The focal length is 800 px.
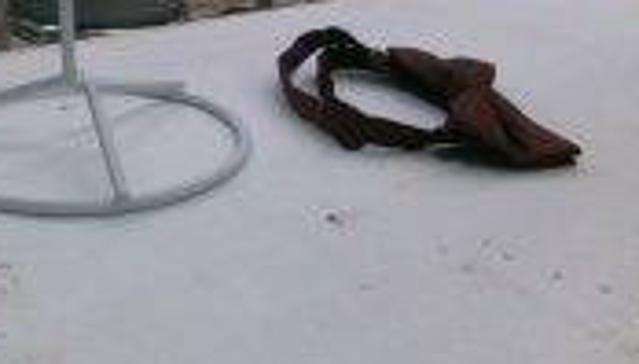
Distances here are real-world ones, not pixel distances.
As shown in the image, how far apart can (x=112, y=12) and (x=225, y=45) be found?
876 millimetres

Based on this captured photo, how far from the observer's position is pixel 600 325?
0.25 meters

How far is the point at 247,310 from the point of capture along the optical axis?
0.776ft

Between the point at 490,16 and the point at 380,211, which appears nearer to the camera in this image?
the point at 380,211

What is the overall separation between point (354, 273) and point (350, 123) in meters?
0.11

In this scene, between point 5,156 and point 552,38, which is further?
point 552,38

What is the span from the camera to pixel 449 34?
1.772 feet

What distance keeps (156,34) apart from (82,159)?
19.7 centimetres

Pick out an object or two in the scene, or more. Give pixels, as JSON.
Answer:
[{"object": "bow tie", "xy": [431, 97]}]

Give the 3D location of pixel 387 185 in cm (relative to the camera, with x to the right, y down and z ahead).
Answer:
(2.5, 0.1, 32.1)

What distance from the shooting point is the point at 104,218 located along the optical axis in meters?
0.28

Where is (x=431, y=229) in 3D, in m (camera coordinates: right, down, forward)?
(0.038, 0.016, 0.291)

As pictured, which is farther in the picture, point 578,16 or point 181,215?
point 578,16

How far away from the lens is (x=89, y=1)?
4.393 feet

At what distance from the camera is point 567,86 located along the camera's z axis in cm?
45.7

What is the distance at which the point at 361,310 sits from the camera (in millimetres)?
242

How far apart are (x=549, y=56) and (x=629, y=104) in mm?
83

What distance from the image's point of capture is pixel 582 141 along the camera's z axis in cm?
38.2
